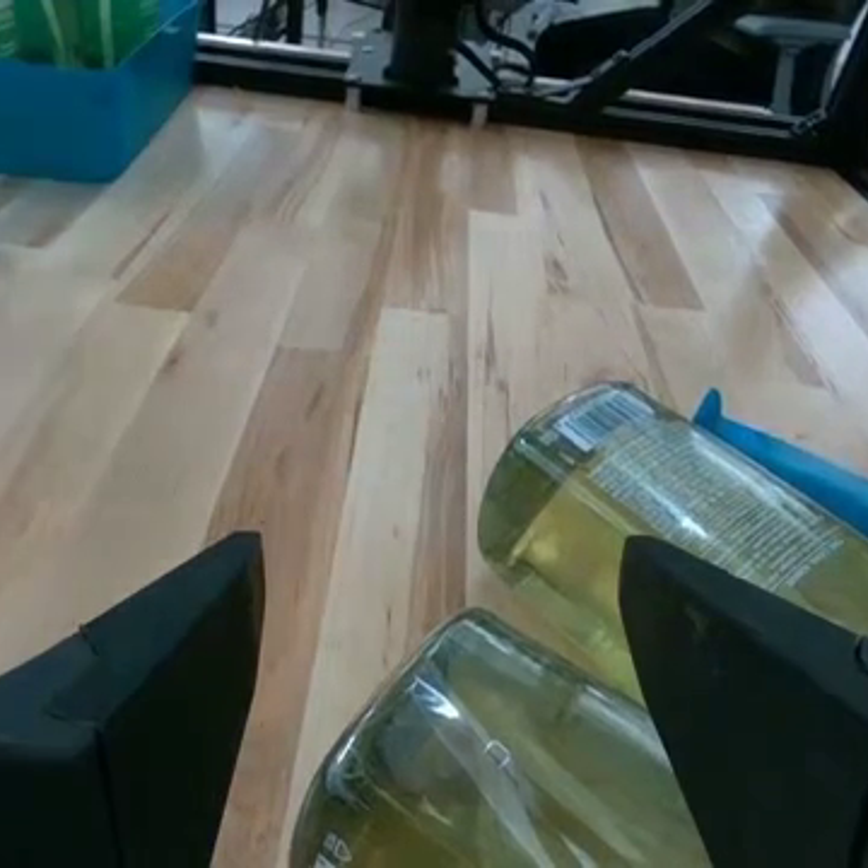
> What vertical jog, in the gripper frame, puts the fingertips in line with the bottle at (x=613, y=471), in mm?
down 26 millimetres
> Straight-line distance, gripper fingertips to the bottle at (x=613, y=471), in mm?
117 millimetres
